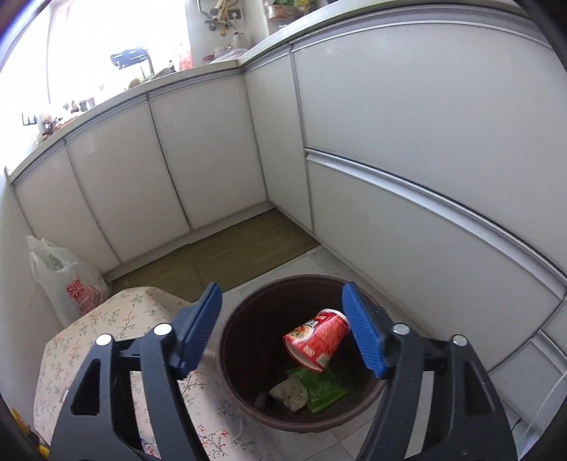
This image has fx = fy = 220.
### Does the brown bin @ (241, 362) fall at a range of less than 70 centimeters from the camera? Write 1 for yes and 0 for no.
1

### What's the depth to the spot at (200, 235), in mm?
1022

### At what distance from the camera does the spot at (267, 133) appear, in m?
0.799

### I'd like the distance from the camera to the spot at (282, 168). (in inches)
31.9

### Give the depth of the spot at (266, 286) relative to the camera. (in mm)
370

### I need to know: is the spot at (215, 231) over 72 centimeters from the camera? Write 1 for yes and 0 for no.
1

